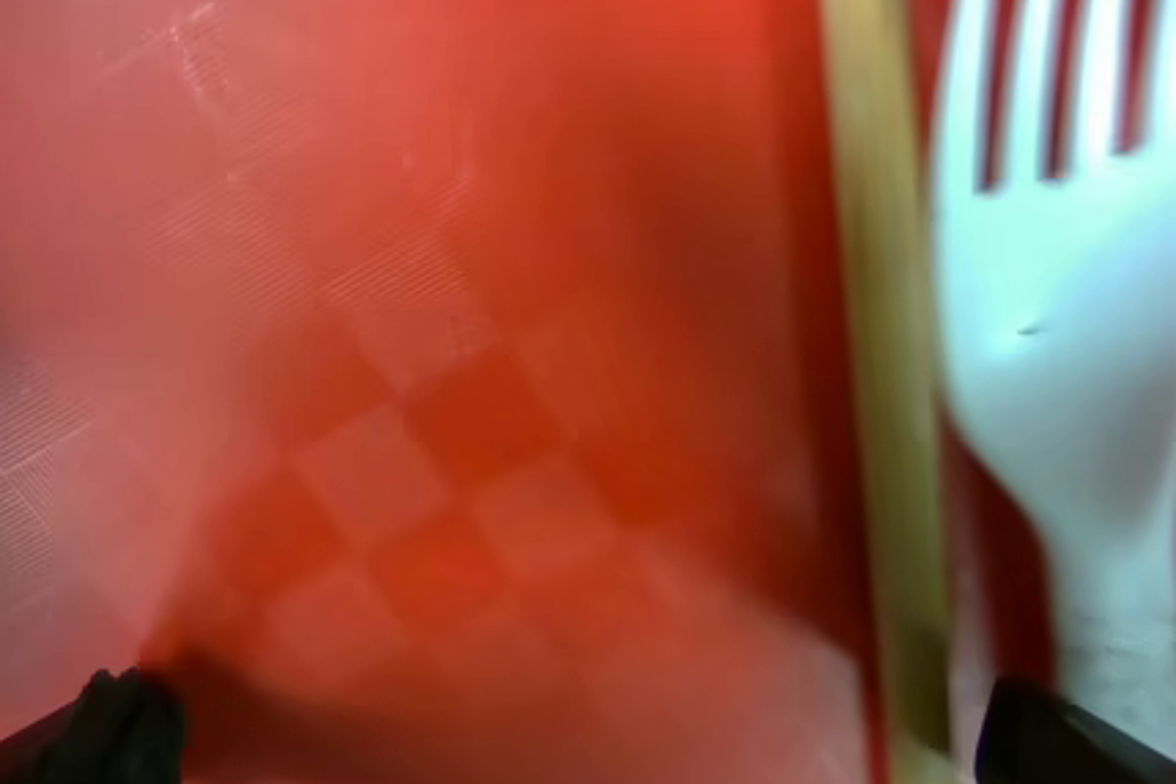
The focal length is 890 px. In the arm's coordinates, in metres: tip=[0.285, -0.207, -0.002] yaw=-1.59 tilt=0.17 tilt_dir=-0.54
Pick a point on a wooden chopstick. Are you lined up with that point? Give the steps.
Wooden chopstick: pixel (884, 327)
Going straight down, the gripper lands at: (565, 675)
Offset right in the image: about 0.032 m
Offset up in the image: about 0.043 m
Image right, in the arm's axes = (cos(yaw), sin(yaw)) = (cos(-1.59), sin(-1.59)) = (-0.019, -1.000)
Image up, in the arm's axes = (-sin(yaw), cos(yaw)) = (1.000, -0.019)
Move = offset right * image right + offset up * image up = 0.032 * (-0.019, -1.000) + 0.043 * (1.000, -0.019) = (0.042, -0.033) m
New position = tip + move = (0.285, -0.207) + (0.042, -0.033) = (0.327, -0.240) m
Distance to move = sqrt(0.042^2 + (-0.033)^2) = 0.053 m
Lined up (within 0.02 m)? 0.053 >= 0.02, so no
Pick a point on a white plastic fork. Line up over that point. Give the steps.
White plastic fork: pixel (1062, 327)
Going straight down, the gripper lands at: (565, 675)
Offset right in the image: about 0.050 m
Offset up in the image: about 0.043 m
Image right, in the arm's axes = (cos(yaw), sin(yaw)) = (cos(-1.59), sin(-1.59)) = (-0.019, -1.000)
Image up, in the arm's axes = (-sin(yaw), cos(yaw)) = (1.000, -0.019)
Move = offset right * image right + offset up * image up = 0.050 * (-0.019, -1.000) + 0.043 * (1.000, -0.019) = (0.042, -0.051) m
New position = tip + move = (0.285, -0.207) + (0.042, -0.051) = (0.327, -0.258) m
Distance to move = sqrt(0.042^2 + (-0.051)^2) = 0.066 m
Lined up before moving (within 0.02 m)? 0.066 >= 0.02, so no
